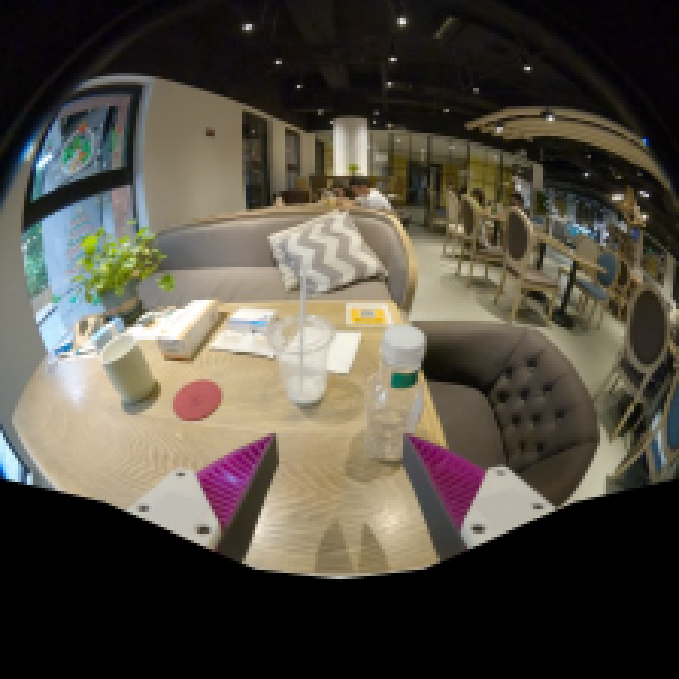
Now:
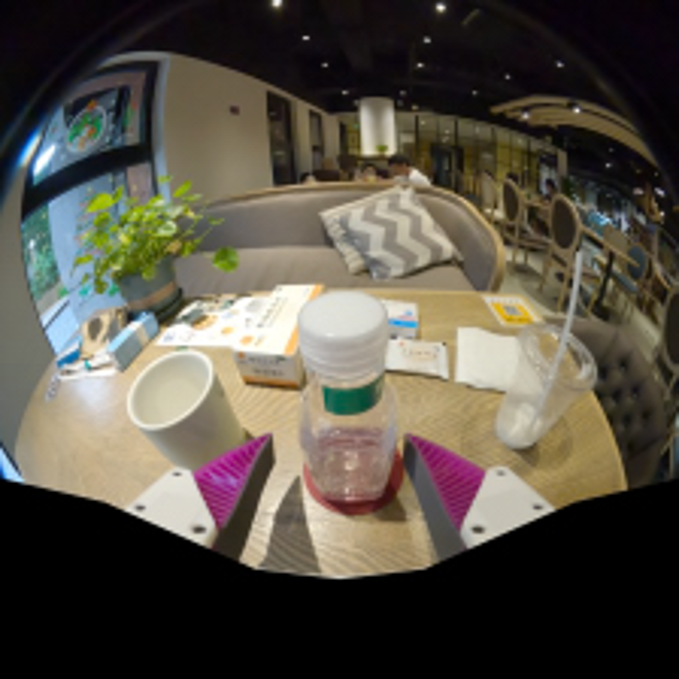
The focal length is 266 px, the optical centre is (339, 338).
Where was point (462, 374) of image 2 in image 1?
[285, 355]
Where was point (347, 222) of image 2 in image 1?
[286, 245]
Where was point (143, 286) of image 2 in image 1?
[116, 299]
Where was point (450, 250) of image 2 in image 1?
[375, 267]
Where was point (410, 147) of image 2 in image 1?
[384, 165]
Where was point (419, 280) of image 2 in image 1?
[342, 294]
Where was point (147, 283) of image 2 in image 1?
[118, 297]
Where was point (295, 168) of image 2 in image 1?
[269, 187]
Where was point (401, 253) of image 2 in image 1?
[327, 271]
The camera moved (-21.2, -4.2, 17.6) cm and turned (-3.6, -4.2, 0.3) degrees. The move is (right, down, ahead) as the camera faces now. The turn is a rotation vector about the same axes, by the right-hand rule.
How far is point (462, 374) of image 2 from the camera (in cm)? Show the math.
Same point in image 1: (285, 355)
Lens distortion: too large to triangulate
Depth: about 29.9 cm
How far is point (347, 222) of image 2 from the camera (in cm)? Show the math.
Same point in image 1: (286, 245)
Lens distortion: too large to triangulate
Depth: about 106.7 cm
